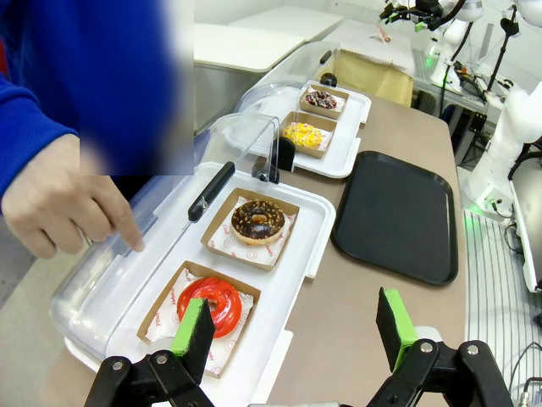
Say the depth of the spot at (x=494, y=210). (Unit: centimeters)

82.6cm

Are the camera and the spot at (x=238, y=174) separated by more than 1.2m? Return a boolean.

False

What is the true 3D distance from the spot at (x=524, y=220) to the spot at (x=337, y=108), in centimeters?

67.4cm

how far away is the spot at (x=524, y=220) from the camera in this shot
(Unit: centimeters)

68.1cm

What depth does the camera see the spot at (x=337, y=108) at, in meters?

0.890m

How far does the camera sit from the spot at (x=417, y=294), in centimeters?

48.3cm

